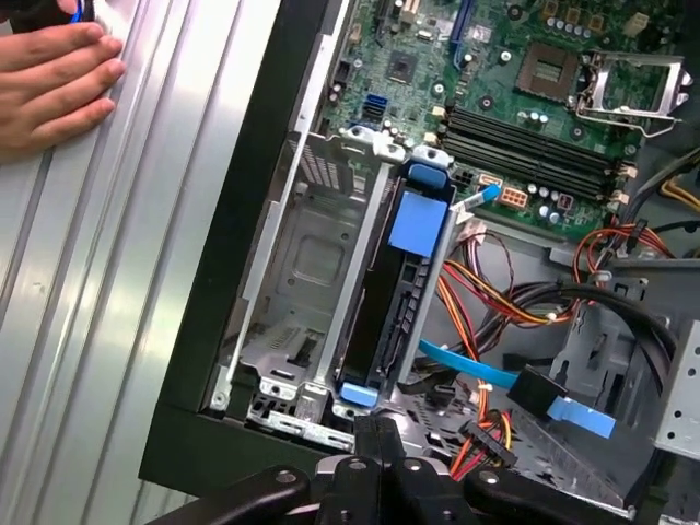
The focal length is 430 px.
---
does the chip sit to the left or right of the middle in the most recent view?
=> right
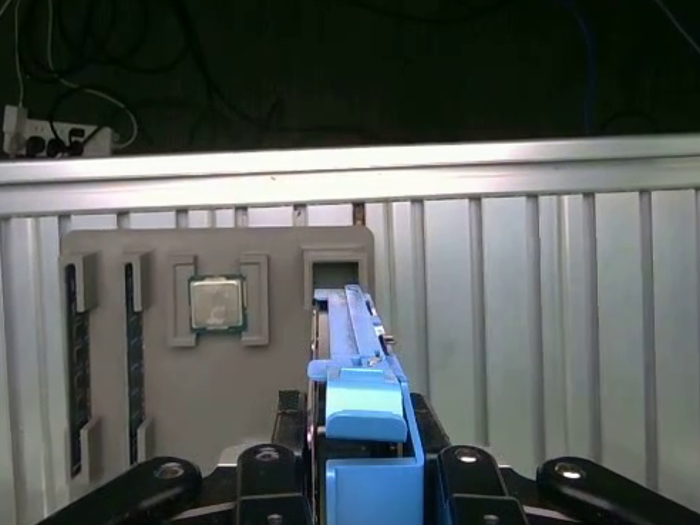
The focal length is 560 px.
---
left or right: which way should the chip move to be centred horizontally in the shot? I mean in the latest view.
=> right
